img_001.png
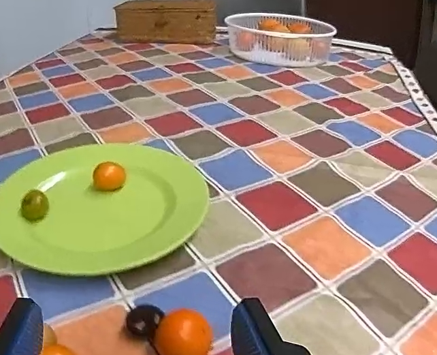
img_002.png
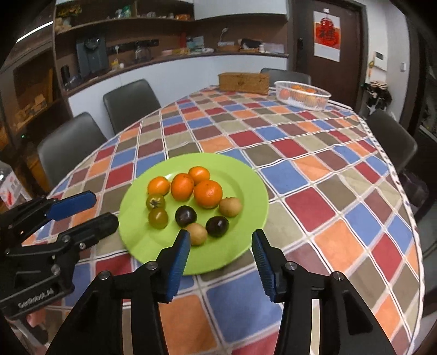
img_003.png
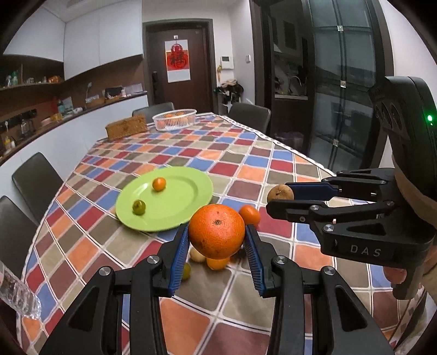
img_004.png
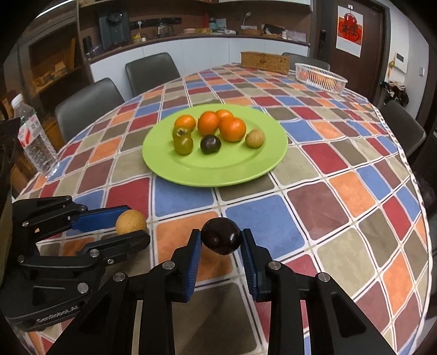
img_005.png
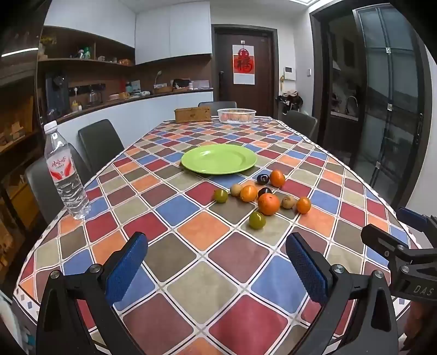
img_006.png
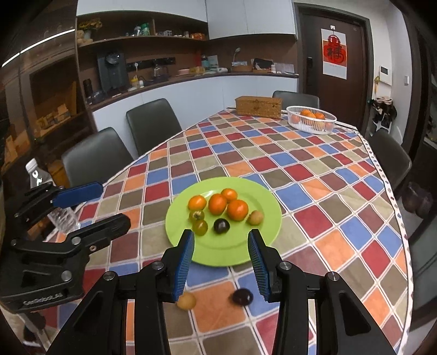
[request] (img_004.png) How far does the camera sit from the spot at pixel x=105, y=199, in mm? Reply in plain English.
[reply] About 192 mm from the camera.
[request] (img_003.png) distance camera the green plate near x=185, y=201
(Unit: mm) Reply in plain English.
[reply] The green plate near x=185, y=201 sits about 344 mm away.
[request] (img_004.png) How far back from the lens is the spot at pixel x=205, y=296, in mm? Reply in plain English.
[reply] Maybe 122 mm.
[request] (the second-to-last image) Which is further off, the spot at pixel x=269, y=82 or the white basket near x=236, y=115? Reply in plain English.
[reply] It would be the spot at pixel x=269, y=82.
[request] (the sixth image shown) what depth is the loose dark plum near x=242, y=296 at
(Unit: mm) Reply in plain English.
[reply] 189 mm.
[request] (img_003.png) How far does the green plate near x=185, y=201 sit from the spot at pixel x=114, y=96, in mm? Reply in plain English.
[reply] Close to 2043 mm.
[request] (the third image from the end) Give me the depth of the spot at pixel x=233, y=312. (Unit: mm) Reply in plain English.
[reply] Maybe 112 mm.
